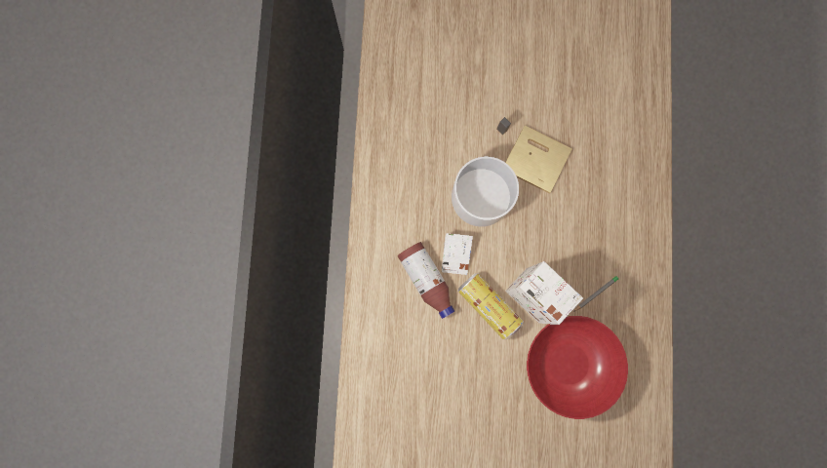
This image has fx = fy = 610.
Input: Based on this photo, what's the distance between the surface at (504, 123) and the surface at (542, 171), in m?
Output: 0.126 m
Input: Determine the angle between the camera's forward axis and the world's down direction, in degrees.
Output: 8 deg
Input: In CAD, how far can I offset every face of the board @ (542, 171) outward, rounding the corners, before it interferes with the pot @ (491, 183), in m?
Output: 0.011 m
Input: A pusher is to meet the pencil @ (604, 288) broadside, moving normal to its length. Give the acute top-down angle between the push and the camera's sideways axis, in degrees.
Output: 51 deg
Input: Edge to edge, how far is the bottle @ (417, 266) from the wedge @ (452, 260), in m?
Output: 0.016 m
